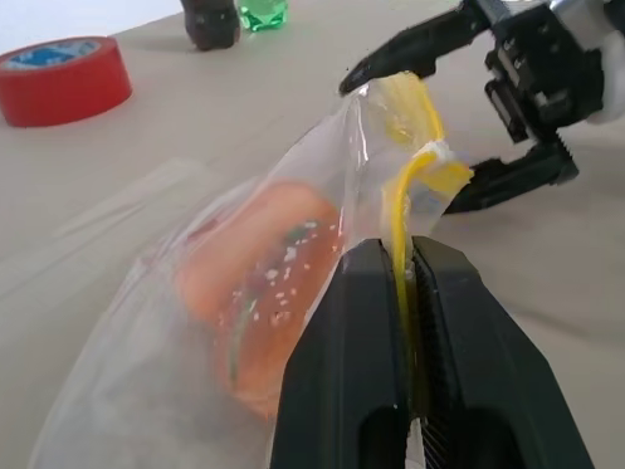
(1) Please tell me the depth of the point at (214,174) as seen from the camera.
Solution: 32.5 cm
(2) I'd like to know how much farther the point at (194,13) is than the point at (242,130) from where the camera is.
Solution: 16.8 cm
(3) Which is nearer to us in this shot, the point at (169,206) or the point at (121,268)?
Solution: the point at (121,268)
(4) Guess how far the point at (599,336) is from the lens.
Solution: 17.4 cm
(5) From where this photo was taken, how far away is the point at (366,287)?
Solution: 7.3 cm
